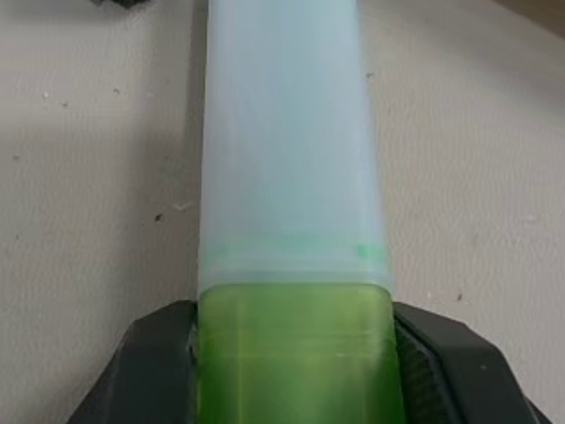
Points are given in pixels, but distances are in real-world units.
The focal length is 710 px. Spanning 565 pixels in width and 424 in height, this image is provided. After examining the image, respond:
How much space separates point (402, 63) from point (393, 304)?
0.049 m

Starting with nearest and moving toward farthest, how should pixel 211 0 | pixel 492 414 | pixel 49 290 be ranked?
pixel 492 414, pixel 49 290, pixel 211 0

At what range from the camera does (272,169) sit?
0.111 meters

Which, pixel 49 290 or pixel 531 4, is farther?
pixel 531 4

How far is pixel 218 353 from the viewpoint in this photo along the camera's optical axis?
3.56 inches

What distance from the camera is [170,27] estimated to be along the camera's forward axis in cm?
13.5

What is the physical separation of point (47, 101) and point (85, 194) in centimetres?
2.2

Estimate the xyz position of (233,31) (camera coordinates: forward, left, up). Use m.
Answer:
(0.134, 0.009, 0.033)

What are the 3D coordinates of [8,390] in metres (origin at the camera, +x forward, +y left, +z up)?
(0.095, 0.038, -0.025)

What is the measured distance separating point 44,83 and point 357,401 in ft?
0.268

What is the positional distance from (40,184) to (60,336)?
29mm

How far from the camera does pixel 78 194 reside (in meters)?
0.114

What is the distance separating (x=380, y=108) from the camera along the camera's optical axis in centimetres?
12.5

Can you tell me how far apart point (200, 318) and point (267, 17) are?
64 mm

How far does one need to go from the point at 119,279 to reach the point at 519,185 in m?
0.067

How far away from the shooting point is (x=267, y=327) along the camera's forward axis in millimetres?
91

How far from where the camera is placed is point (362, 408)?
8.3 cm

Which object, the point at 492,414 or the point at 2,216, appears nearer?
the point at 492,414

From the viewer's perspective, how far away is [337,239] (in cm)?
10.1

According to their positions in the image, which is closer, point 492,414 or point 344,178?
point 492,414

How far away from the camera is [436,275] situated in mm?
105

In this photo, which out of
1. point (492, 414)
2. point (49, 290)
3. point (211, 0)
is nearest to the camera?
point (492, 414)

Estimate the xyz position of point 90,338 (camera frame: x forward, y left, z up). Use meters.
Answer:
(0.098, 0.027, -0.018)
